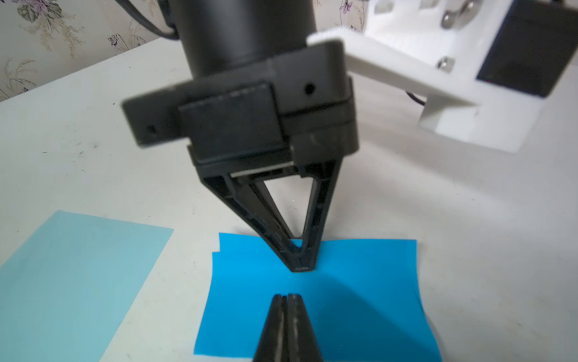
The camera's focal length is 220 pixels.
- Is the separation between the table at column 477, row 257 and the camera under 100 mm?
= nope
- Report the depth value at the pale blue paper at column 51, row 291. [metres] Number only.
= 0.143
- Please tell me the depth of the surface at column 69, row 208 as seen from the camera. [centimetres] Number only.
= 18.9
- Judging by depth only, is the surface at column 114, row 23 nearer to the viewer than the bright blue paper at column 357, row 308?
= nope
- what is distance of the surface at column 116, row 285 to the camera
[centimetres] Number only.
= 14.2
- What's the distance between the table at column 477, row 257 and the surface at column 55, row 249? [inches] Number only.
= 11.5
